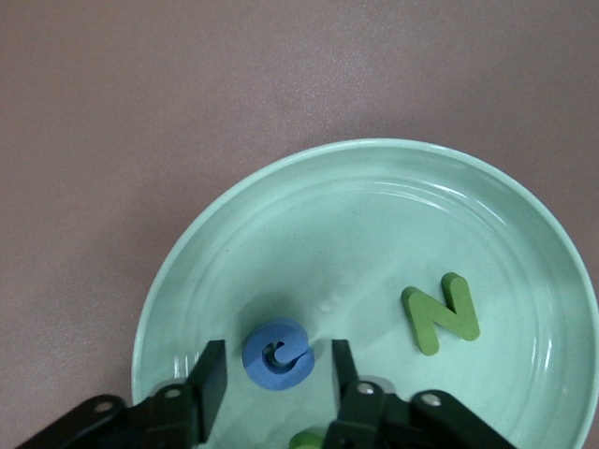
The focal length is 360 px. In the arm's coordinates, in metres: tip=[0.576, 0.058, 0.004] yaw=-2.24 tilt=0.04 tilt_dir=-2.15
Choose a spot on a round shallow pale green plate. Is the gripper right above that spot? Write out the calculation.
Round shallow pale green plate: pixel (316, 242)
Going straight down, the gripper lands at: (277, 356)
Gap right in the image ≈ 0.018 m
Gap up in the image ≈ 0.051 m
Image right, in the arm's axes = (cos(yaw), sin(yaw)) = (cos(-2.24), sin(-2.24)) = (-0.620, -0.784)
Image up, in the arm's axes = (-sin(yaw), cos(yaw)) = (0.784, -0.620)
Move = gap right * image right + gap up * image up = 0.018 * (-0.620, -0.784) + 0.051 * (0.784, -0.620) = (0.029, -0.046) m
Goal = tip + move = (0.576, 0.058) + (0.029, -0.046) = (0.605, 0.012) m
Length of the move = sqrt(0.029^2 + (-0.046)^2) = 0.054 m
Lined up (within 0.02 m)? 0.054 >= 0.02, so no
